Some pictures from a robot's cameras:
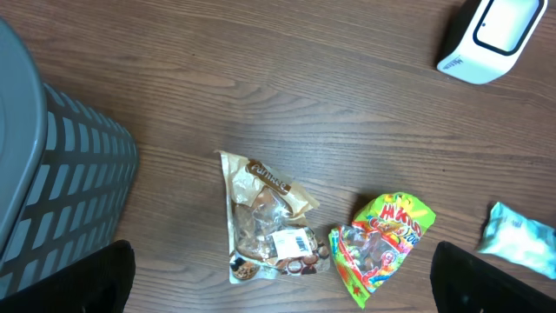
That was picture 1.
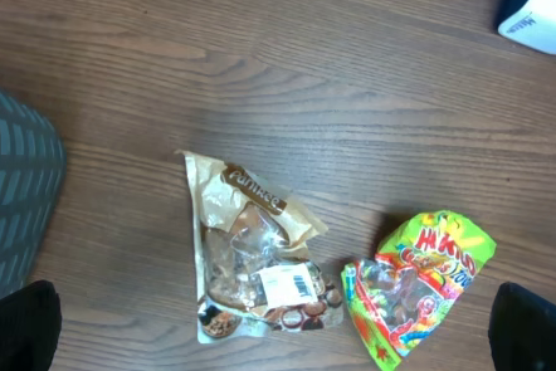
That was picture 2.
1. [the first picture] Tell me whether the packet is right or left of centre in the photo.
Right.
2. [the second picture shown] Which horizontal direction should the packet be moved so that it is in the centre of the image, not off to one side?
Left.
